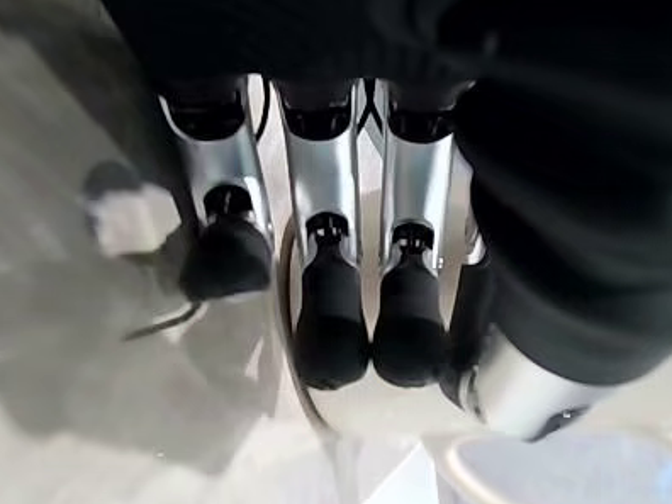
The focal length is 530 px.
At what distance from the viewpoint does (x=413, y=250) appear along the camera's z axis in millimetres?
141

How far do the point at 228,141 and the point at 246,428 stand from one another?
0.073 metres

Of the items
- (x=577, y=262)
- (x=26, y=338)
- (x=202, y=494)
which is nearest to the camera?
(x=577, y=262)

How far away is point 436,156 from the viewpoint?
12.2 cm

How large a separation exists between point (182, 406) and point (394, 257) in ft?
0.214

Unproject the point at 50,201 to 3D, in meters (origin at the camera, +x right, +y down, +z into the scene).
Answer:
(-0.047, -0.008, 0.094)

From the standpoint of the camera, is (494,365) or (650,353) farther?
(494,365)

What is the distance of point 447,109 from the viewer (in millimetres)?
113

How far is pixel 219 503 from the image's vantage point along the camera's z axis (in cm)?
12.2

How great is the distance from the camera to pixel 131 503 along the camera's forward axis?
9.8 cm

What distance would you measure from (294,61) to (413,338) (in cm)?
6.7

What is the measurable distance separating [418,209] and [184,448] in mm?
79

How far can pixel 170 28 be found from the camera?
0.080 meters

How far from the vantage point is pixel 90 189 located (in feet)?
0.335

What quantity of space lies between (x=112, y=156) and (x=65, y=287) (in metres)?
0.028

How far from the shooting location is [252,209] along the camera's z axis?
0.405ft

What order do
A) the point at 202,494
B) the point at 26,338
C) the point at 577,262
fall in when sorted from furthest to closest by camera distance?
the point at 202,494
the point at 26,338
the point at 577,262

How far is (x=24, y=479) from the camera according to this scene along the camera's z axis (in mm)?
82

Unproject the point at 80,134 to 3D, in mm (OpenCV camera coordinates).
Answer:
(-45, -20, 102)

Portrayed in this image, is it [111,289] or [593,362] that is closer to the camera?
[593,362]

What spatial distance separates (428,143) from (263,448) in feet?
0.303

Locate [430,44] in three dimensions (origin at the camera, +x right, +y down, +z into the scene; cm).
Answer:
(1.1, -2.5, 6.7)
